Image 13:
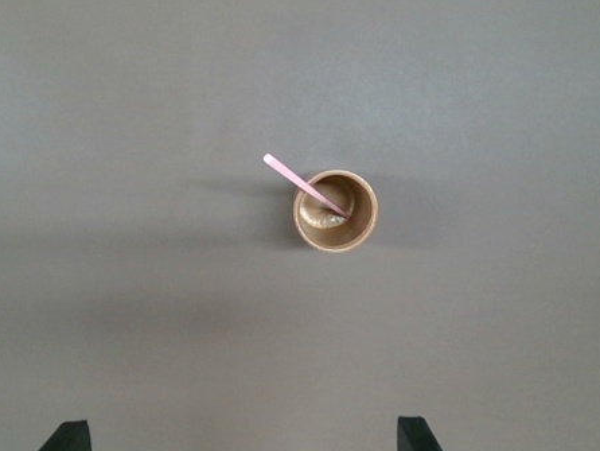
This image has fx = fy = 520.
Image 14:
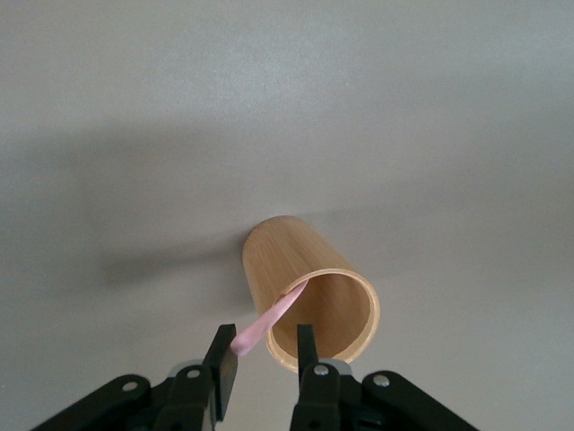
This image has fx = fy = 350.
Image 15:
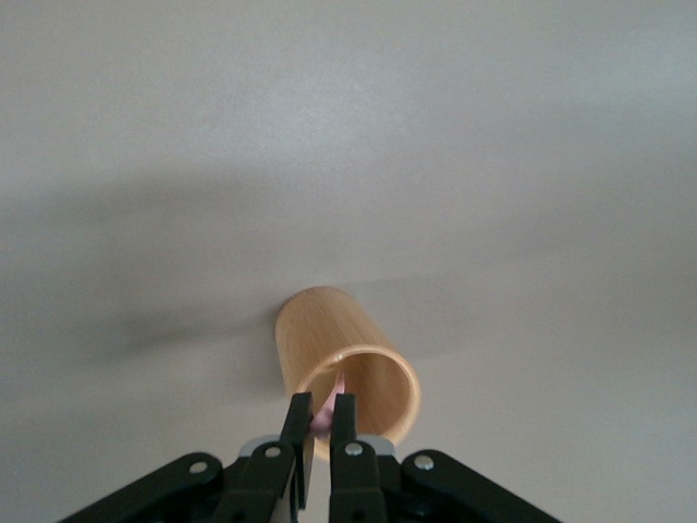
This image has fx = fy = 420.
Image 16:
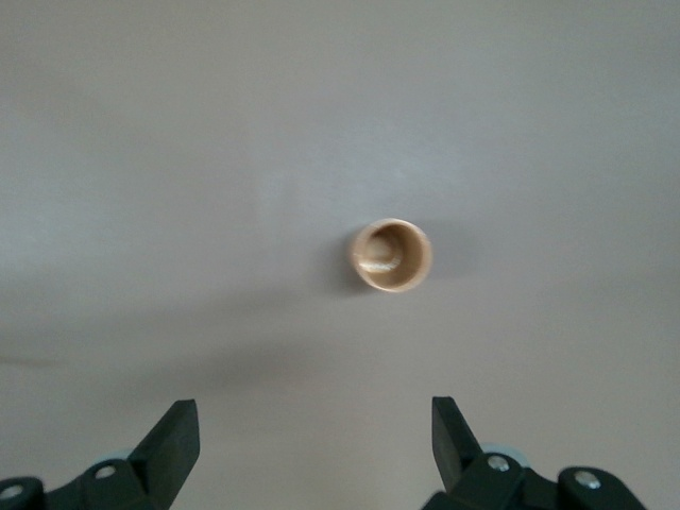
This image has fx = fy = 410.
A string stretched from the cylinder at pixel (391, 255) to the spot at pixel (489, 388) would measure 0.248 meters.
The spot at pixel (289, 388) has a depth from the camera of 0.583 meters.
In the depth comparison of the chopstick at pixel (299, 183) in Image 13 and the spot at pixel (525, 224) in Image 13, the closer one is the chopstick at pixel (299, 183) in Image 13.
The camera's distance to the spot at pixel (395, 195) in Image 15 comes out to 0.361 meters.
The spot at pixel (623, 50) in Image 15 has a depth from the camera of 0.379 meters.
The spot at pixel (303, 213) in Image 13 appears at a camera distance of 0.620 meters.
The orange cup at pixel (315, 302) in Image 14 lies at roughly 0.307 meters from the camera.
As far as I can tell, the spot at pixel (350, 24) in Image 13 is 0.605 meters from the camera.
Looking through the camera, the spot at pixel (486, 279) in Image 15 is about 0.404 meters away.
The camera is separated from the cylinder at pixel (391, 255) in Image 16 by 0.560 meters.
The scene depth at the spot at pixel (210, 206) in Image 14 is 0.318 meters.
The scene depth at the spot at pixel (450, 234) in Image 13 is 0.639 meters.
